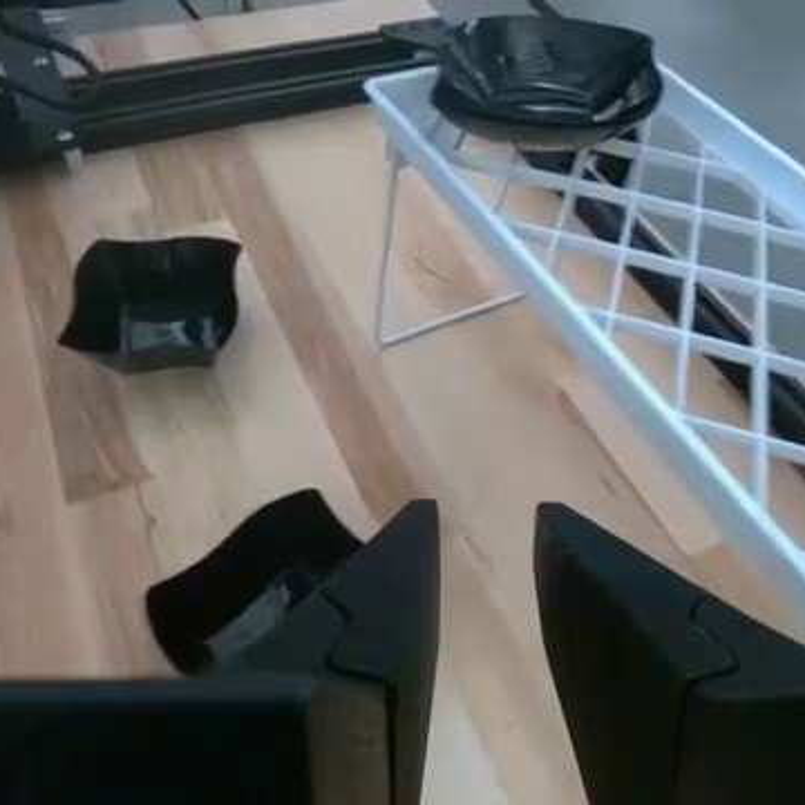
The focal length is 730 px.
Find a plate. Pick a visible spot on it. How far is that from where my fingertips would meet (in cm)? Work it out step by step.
Where the fingertips would meet: pixel (486, 530), depth ≈ 10.9 cm
Plate: pixel (251, 586), depth ≈ 30.7 cm
Forward = object depth - fingertip depth = 30.7 - 10.9 = 19.8 cm
Right of the fingertips ≈ -8.0 cm
Down from the fingertips ≈ 5.8 cm
Distance = √(forward² + right² + down²) = √(19.8² + (-8.0)² + 5.8²) = 22.1 cm
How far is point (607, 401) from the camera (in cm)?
40.1
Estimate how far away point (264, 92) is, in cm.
54.8
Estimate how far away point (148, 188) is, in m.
0.486
